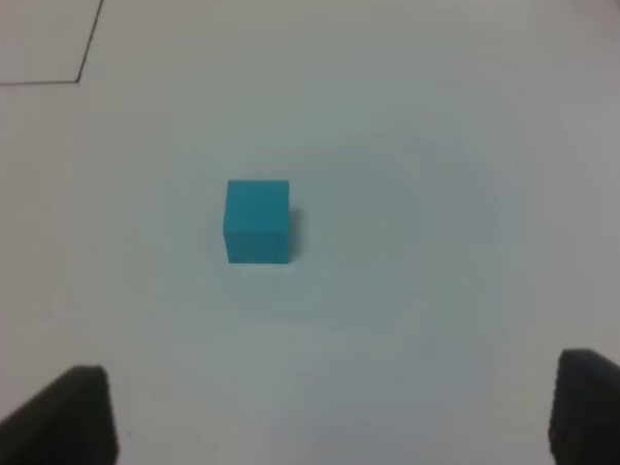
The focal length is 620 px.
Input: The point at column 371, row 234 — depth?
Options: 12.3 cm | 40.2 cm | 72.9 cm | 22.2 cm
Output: 40.2 cm
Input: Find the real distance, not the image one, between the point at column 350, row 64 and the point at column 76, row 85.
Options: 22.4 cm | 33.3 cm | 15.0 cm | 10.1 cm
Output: 22.4 cm
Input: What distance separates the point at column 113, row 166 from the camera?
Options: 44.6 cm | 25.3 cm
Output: 44.6 cm
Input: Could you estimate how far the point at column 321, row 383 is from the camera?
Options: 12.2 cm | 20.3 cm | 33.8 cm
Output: 33.8 cm
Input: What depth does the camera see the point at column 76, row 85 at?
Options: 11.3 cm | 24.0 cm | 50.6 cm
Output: 50.6 cm
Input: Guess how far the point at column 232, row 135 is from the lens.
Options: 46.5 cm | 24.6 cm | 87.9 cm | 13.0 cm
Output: 46.5 cm
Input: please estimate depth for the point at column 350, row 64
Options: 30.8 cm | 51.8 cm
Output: 51.8 cm
